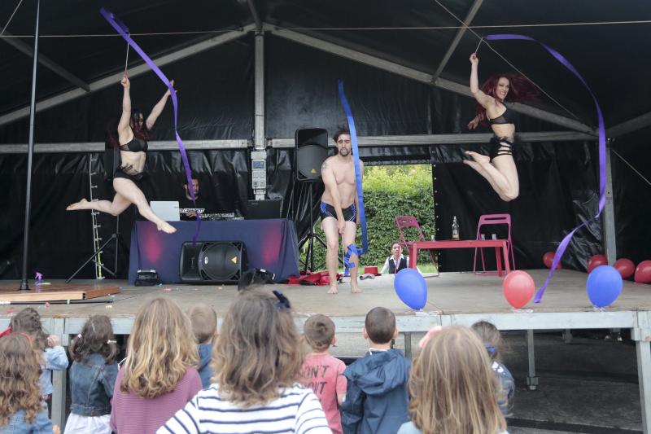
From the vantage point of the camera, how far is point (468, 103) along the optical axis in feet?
24.9

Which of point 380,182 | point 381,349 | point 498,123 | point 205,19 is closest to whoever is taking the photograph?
point 381,349

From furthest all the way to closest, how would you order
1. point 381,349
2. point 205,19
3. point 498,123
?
point 205,19 > point 498,123 > point 381,349

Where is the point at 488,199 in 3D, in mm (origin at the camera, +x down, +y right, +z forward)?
(-241, 2304, 7445)

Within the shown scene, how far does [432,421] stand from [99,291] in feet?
12.5

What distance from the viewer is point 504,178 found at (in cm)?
490

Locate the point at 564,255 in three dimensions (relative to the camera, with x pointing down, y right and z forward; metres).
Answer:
(0.53, 3.30, 7.28)

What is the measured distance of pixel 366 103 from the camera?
25.7 feet

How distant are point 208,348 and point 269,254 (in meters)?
3.63

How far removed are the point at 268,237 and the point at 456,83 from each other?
368 cm

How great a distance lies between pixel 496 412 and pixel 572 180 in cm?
689

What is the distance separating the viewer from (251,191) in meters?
7.80

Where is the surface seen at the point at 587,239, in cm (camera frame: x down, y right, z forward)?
(31, 355, 716)

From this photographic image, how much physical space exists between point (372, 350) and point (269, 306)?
111 cm

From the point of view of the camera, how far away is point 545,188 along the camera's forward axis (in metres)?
7.40

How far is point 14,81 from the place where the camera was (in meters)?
6.79

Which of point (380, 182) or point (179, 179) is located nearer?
point (179, 179)

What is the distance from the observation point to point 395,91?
7.81m

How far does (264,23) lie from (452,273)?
4.61 meters

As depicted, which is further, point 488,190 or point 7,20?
point 488,190

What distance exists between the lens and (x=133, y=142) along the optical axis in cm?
576

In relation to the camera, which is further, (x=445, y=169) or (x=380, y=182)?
(x=380, y=182)

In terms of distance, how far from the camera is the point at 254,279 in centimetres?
530
